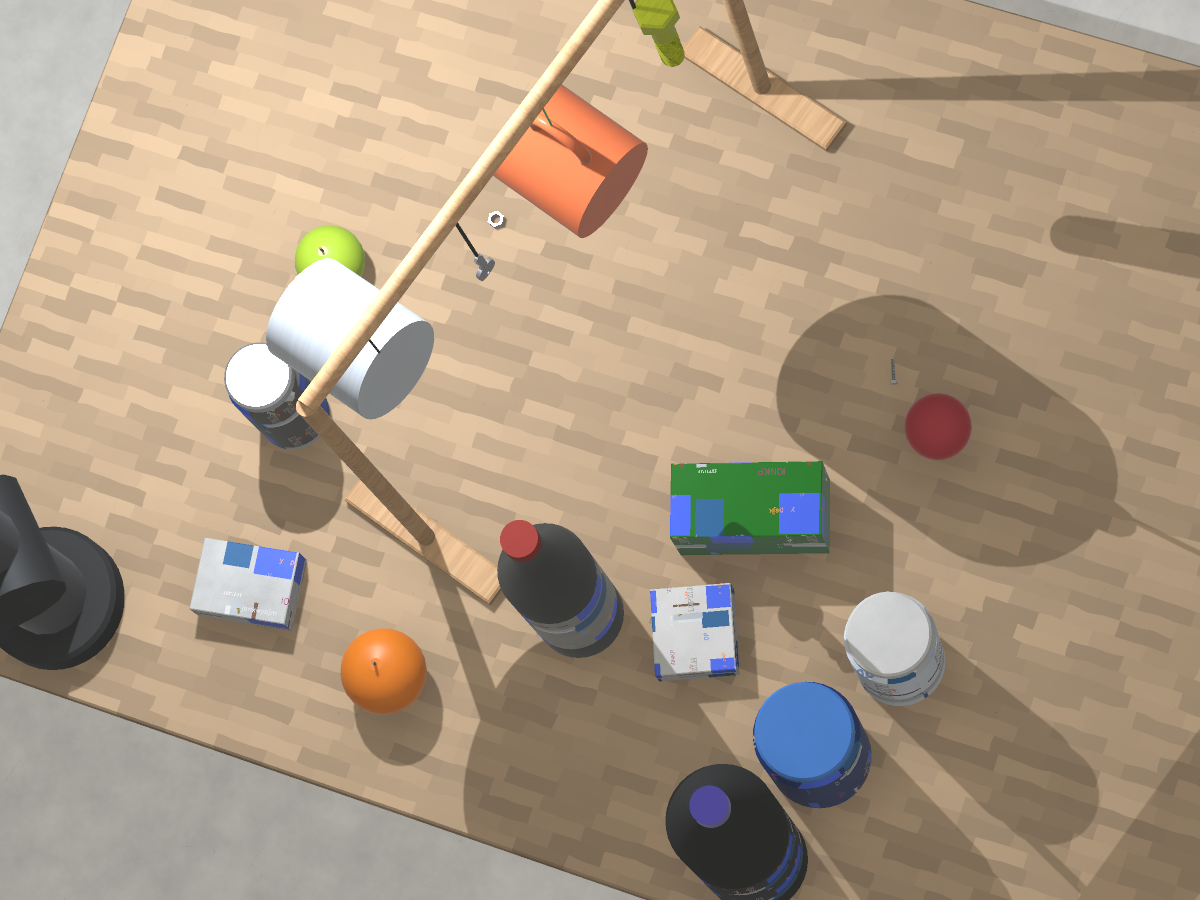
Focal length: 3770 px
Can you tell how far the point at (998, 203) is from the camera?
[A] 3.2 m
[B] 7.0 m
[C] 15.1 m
A
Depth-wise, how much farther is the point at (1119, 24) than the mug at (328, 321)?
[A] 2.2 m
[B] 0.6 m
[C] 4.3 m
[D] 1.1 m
D
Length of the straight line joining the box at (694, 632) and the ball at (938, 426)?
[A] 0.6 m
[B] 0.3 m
B
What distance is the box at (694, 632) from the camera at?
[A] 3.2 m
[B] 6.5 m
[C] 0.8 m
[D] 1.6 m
A
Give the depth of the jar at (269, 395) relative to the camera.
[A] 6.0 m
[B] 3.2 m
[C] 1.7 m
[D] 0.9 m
B
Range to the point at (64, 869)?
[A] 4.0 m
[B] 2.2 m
A
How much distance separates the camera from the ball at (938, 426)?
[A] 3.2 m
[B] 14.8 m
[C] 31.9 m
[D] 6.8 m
A
